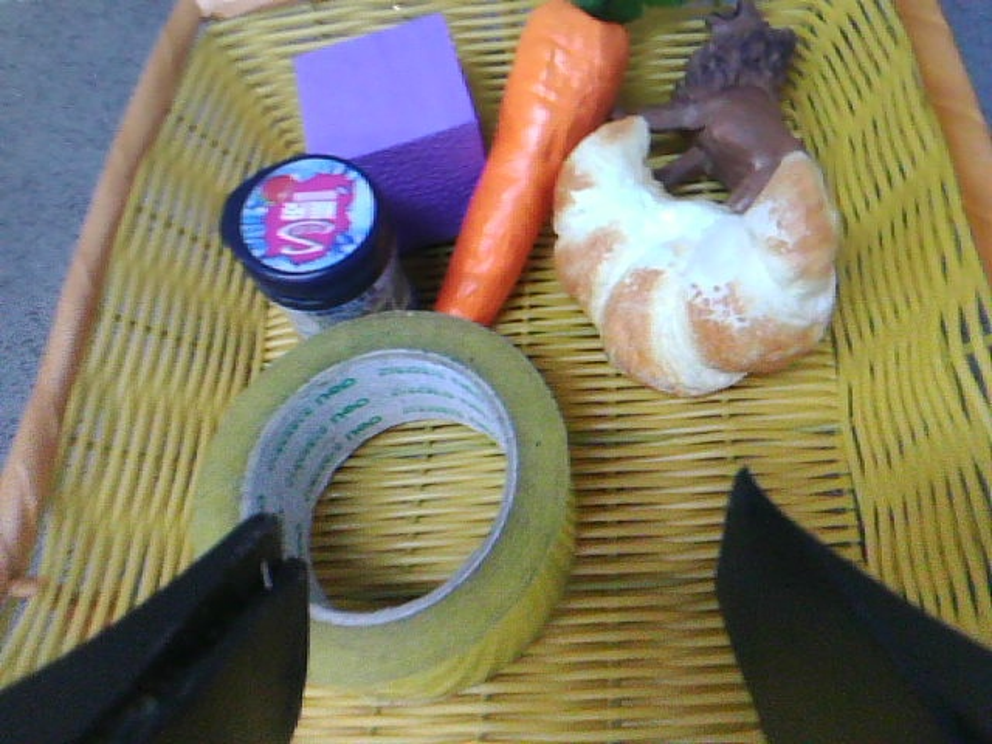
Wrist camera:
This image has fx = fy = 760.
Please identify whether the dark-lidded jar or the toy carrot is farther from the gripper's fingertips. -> the toy carrot
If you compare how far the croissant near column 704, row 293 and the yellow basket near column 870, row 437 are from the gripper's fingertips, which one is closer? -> the croissant
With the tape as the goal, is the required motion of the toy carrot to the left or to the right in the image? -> left
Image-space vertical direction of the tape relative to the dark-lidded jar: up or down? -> down
